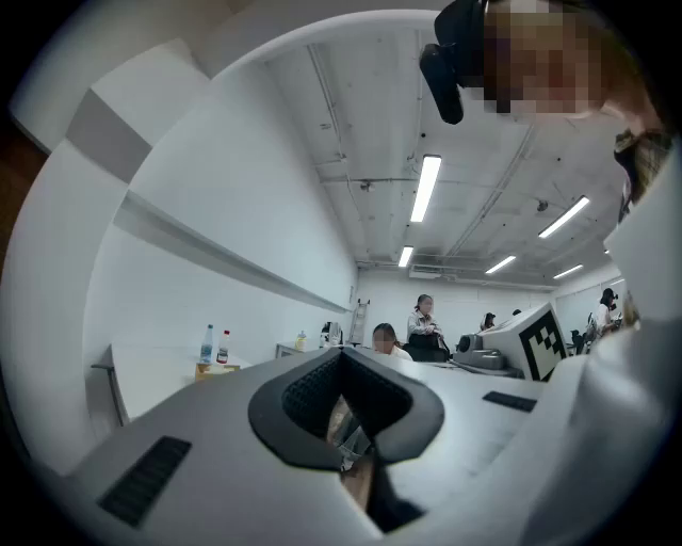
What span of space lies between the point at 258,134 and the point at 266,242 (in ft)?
2.923

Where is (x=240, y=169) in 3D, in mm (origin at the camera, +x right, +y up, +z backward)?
(-687, 699, -895)

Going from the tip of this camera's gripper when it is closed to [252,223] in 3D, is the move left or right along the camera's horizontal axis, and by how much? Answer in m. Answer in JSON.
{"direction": "left", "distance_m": 0.663}

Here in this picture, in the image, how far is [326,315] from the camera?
10.500 feet

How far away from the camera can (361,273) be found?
17.437 feet

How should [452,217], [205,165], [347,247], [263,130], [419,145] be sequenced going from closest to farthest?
[205,165] → [263,130] → [419,145] → [452,217] → [347,247]

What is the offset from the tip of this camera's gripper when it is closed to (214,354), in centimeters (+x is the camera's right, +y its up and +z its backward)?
(-92.3, -56.4, -80.9)

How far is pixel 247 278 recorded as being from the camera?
1.277 meters

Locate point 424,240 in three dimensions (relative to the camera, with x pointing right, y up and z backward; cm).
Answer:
(203.8, 72.1, -358.0)

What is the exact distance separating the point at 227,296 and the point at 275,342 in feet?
2.841

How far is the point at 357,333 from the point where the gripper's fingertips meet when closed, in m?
5.044

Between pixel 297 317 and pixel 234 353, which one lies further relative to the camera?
pixel 297 317

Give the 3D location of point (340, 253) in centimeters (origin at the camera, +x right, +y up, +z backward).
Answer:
(0.8, 35.3, -329.6)

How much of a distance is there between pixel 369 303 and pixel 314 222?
3550 mm

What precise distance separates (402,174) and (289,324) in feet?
8.250

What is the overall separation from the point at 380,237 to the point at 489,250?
315.7 cm

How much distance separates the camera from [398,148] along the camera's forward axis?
1.612 m

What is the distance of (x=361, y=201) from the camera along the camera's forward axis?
8.770 ft

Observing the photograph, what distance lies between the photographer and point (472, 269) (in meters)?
3.977

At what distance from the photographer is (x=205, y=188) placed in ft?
2.266

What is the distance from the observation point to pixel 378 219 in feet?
10.048

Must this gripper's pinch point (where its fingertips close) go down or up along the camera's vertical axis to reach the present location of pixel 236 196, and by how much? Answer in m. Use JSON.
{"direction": "up", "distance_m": 0.546}

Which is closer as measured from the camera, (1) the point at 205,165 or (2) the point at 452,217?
(1) the point at 205,165

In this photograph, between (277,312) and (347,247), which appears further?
(347,247)

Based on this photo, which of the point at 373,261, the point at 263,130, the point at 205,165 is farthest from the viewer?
the point at 373,261

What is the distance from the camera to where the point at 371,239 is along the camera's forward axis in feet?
12.453

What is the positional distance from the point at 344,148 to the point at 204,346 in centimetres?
237.6
